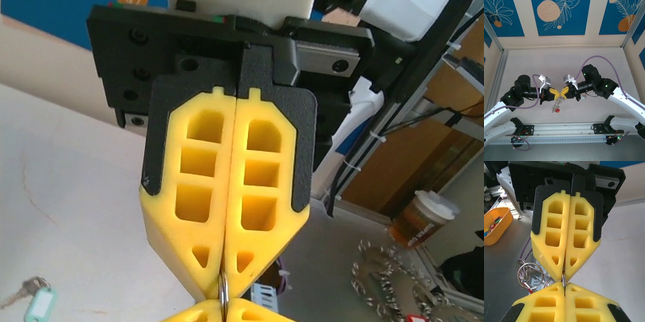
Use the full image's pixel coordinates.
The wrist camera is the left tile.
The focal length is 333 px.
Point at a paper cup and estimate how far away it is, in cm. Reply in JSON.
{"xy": [422, 223], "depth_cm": 76.3}
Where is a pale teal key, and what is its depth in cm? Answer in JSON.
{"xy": [38, 301], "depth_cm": 37.8}
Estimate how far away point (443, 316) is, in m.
0.628
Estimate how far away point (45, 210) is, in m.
0.479
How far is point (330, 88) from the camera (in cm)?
13.3
